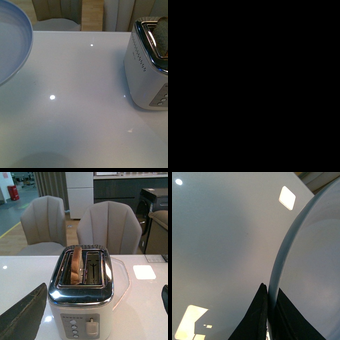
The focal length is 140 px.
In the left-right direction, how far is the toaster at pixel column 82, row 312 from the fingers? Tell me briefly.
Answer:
About 1.1 inches to the left.
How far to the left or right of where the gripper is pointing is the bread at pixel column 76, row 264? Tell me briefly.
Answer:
1.9 inches to the left.
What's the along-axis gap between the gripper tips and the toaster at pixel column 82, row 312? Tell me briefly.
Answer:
Close to 4.5 inches.
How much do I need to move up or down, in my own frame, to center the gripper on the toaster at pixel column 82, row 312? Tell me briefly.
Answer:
Just 6.7 inches down.
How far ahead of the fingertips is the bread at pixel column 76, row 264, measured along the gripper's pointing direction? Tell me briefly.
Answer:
8.1 inches from the fingertips.
